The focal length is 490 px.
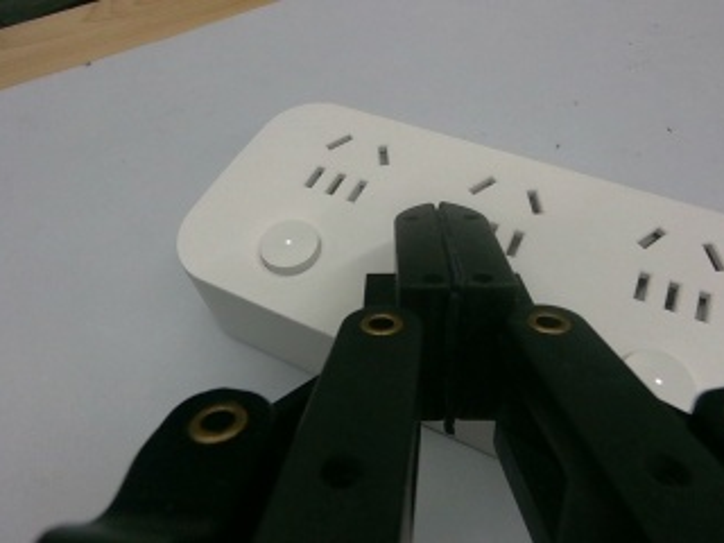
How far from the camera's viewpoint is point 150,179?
0.614 ft

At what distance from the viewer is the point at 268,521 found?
48 millimetres

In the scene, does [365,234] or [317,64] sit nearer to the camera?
[365,234]

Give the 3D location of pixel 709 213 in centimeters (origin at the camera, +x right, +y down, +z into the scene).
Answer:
(8.5, -1.4, 11.3)

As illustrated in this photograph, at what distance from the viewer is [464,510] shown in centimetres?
11.2

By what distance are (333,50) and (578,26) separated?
0.110 meters

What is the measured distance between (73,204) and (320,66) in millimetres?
111

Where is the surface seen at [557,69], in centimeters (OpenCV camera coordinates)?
(8.1, -8.4, 19.7)

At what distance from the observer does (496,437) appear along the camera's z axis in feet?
0.289

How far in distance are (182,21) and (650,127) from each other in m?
0.243

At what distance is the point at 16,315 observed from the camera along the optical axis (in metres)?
0.160

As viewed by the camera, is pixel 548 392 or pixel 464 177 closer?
pixel 548 392

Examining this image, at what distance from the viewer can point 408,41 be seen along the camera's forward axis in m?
0.219

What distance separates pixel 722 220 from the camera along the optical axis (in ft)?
0.365

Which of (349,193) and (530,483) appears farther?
(349,193)

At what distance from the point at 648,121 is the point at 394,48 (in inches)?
4.33

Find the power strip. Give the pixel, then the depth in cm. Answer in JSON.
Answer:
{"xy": [555, 243], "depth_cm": 11.4}

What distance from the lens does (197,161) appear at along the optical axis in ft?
0.623
